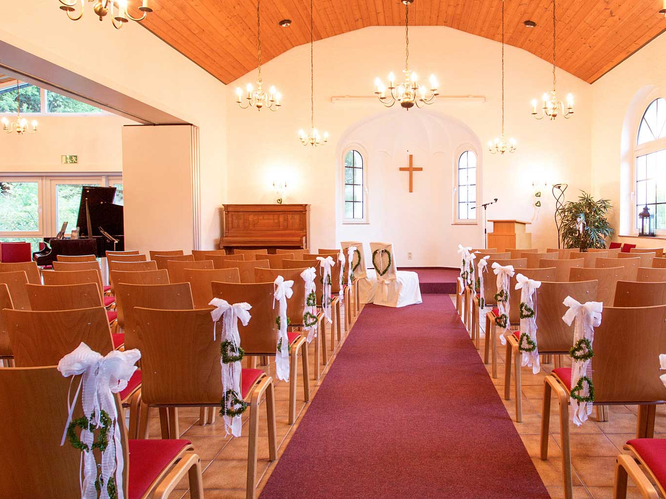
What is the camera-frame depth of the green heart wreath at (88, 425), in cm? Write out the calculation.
Opposite edges: (65, 430), (110, 430)
Actual span across the view ≈ 11.1 cm
Span in pixels = 110 − 65 = 45 px
Focal length ≈ 580 px
Depth = focal length × actual span / span in pixels = 580 × 11.1 / 45 = 143.1 cm
